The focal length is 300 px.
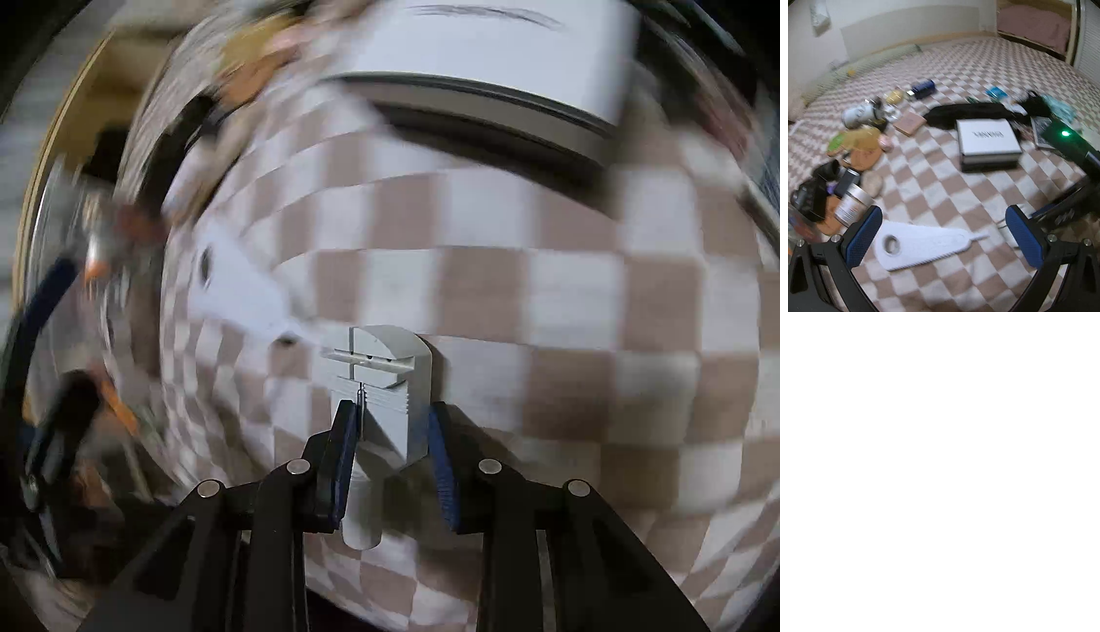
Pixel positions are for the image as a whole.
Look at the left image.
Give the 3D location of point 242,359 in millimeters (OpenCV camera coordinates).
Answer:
(-115, 19, 208)

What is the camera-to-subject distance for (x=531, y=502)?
6.6 cm

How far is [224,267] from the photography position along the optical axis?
0.201m

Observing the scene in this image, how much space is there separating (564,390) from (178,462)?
44.9 centimetres

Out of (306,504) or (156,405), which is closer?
(306,504)

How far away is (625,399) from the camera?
0.302 feet

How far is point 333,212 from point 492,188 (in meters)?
0.088

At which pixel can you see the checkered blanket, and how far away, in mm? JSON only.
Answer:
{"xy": [561, 302], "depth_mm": 105}

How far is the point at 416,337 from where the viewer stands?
5.13 inches

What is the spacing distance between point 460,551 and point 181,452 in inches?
14.11

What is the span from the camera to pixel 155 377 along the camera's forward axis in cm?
30.9

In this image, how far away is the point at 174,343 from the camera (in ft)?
0.916

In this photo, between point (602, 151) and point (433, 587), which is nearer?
point (602, 151)

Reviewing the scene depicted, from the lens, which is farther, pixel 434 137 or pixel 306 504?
pixel 434 137

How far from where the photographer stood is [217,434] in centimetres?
23.7

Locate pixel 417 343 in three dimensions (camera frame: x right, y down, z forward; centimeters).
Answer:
(1.1, 0.4, 12.5)

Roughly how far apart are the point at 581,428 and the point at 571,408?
0.010 meters

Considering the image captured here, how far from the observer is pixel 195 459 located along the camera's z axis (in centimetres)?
27.5
